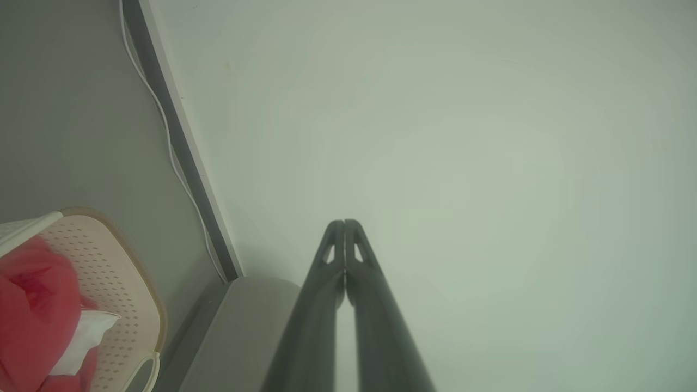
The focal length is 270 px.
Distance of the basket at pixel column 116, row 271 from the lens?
roughly 41cm
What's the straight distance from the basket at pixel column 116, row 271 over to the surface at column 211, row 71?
roughly 49cm
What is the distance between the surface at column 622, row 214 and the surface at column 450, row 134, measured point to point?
roughly 59cm
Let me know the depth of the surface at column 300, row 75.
roughly 62cm
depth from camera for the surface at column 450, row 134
roughly 67cm
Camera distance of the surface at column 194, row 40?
roughly 59cm
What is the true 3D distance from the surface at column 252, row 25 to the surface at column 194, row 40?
roughly 14cm
